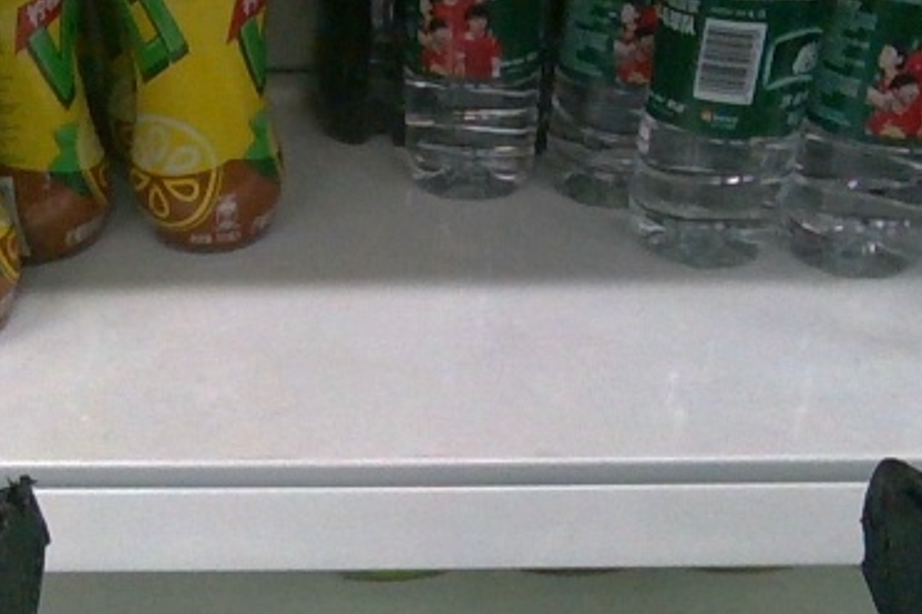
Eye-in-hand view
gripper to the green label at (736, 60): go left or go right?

right

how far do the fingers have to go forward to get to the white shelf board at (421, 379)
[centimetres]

22.0 centimetres

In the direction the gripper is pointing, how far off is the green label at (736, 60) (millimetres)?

296 millimetres

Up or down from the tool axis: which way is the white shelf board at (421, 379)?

down

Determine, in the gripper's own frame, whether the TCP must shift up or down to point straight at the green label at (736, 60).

down

